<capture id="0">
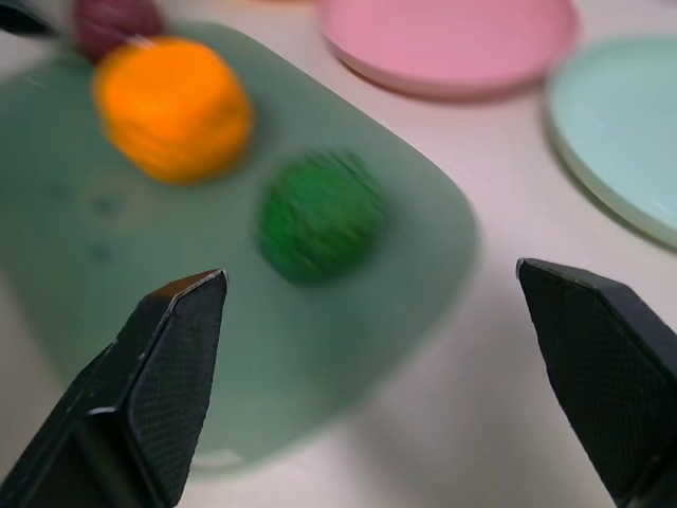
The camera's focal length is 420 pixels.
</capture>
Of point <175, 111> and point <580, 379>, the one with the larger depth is point <175, 111>.
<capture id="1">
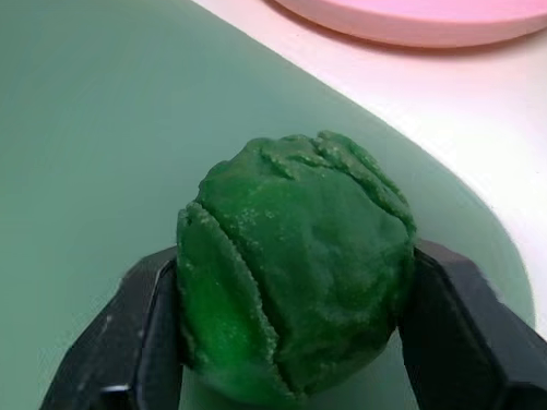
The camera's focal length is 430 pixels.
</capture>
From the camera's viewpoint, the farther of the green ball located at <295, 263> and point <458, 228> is point <458, 228>.
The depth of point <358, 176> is 83 mm.
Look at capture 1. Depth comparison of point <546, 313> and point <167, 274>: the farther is point <546, 313>.
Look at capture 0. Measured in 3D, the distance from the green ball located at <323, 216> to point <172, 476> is 114 mm.
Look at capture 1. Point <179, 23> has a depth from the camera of 198 mm.
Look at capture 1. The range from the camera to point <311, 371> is 74 mm.
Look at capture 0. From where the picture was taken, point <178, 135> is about 192 mm away.
